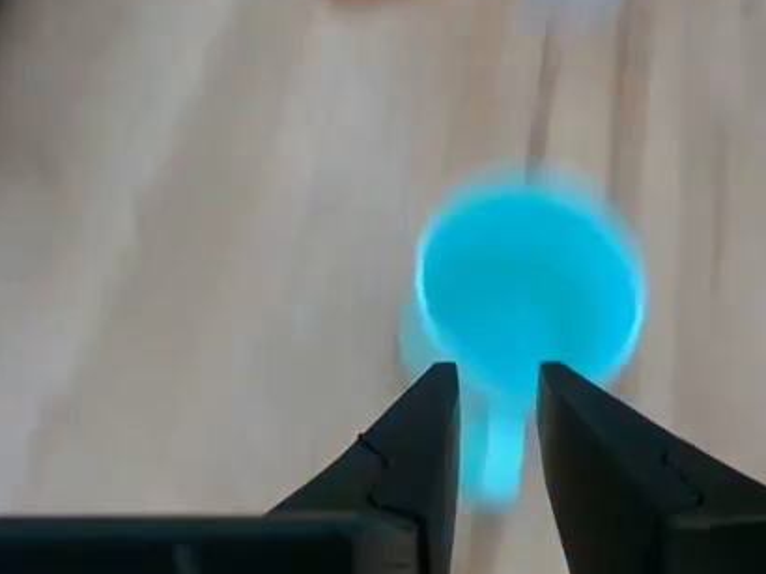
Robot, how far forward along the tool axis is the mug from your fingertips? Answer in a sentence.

The along-axis distance from the fingertips to the mug works out to 0.172 meters.

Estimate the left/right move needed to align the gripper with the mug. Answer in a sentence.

The lateral shift required before the jaws line up with the mug is 0.025 meters to the right.

